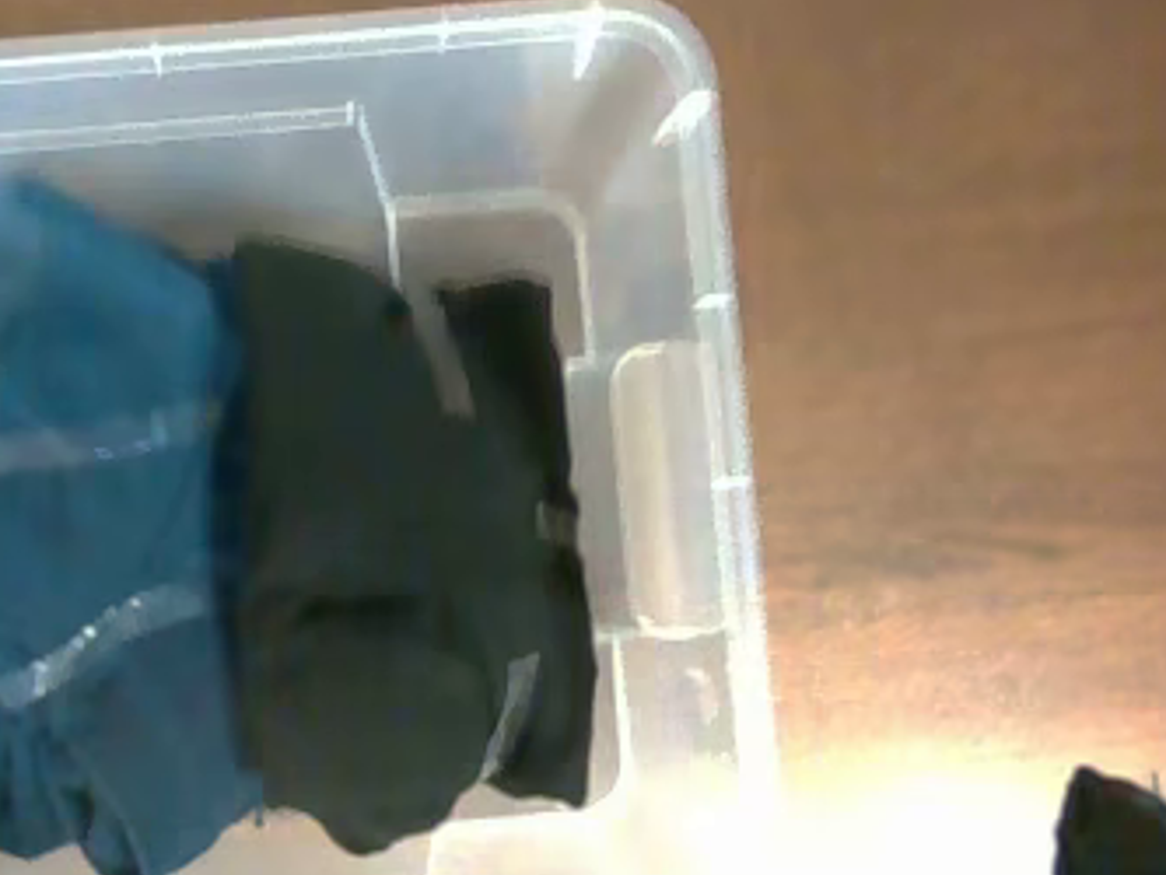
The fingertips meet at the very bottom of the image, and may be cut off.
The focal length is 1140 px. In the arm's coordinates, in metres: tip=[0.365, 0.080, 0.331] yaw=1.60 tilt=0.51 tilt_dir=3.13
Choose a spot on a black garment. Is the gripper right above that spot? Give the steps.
Black garment: pixel (411, 610)
Where the gripper would land: (404, 619)
Gap right in the picture ≈ 0.002 m
Gap up in the picture ≈ 0.002 m
Picture right, in the arm's axes = (cos(yaw), sin(yaw)) = (cos(1.60), sin(1.60)) = (-0.029, 1.000)
Picture up, in the arm's axes = (-sin(yaw), cos(yaw)) = (-1.000, -0.029)
Move = gap right × picture right + gap up × picture up = 0.002 × (-0.029, 1.000) + 0.002 × (-1.000, -0.029) = (-0.002, 0.002) m
New position = tip + move = (0.365, 0.080) + (-0.002, 0.002) = (0.363, 0.082) m
Length of the move = √((-0.002)² + 0.002²) = 0.003 m
Lined up (within 0.02 m)? 0.003 < 0.02, so yes
